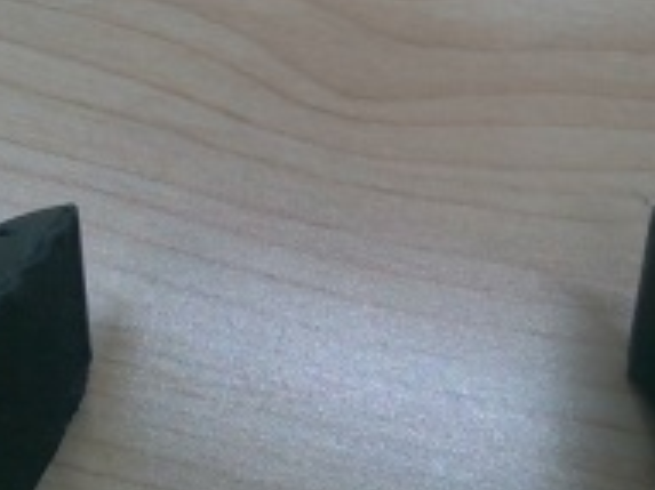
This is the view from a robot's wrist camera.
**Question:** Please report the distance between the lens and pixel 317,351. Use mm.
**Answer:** It's about 106 millimetres away.

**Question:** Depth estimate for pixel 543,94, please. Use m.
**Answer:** Estimated at 0.127 metres.

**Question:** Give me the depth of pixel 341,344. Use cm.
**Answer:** 10.7 centimetres or so.

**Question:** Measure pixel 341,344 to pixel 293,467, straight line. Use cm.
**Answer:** Around 1.8 centimetres.

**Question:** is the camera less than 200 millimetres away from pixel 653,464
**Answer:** Yes

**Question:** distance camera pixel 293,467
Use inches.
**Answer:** It's 3.9 inches away.

